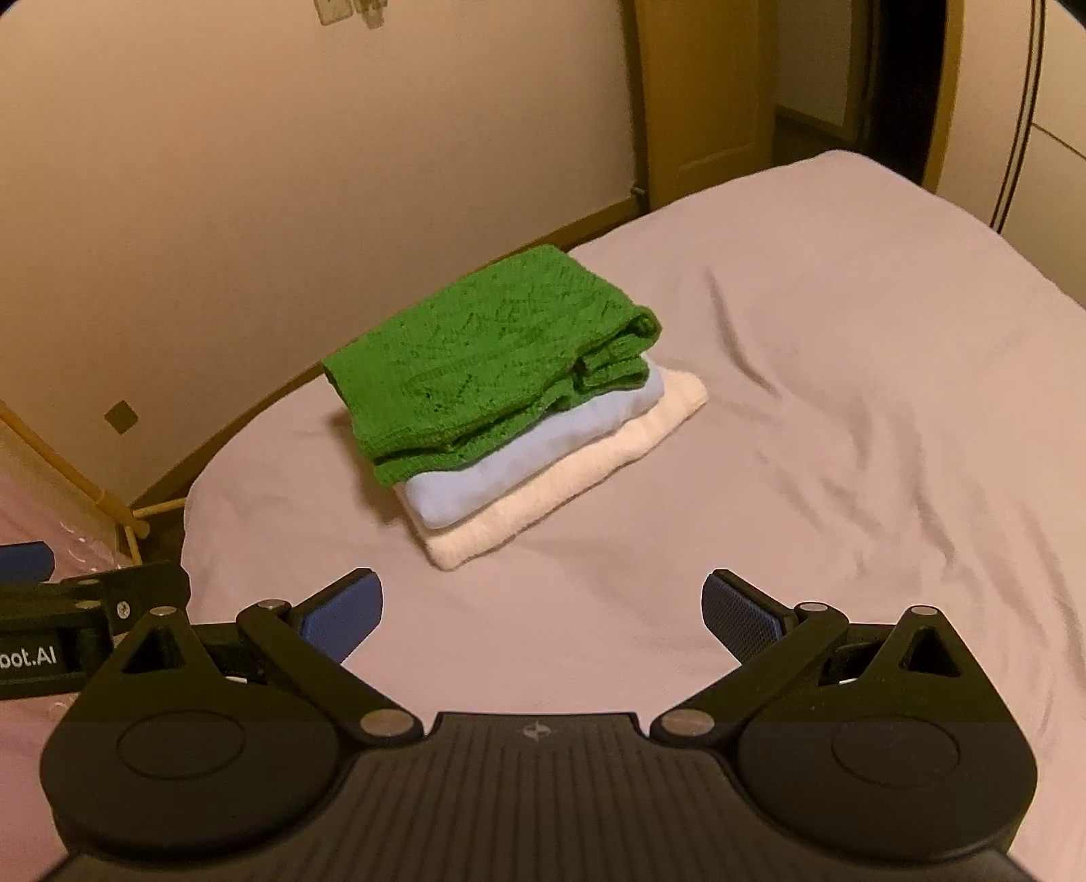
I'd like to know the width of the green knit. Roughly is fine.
0.27 m.

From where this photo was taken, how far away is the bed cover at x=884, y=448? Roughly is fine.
0.44 m.

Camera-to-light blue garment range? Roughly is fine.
0.42 m.

